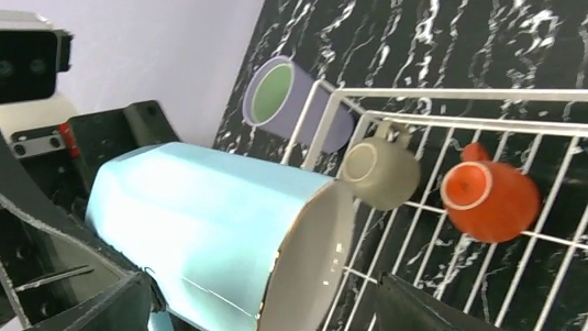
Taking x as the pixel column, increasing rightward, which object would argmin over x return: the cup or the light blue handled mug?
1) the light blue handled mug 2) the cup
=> 1
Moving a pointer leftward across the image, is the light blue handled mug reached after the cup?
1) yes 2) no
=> 1
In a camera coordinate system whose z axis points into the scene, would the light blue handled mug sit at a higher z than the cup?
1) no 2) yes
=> 1
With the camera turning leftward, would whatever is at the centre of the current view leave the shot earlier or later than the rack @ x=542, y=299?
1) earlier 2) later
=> 2
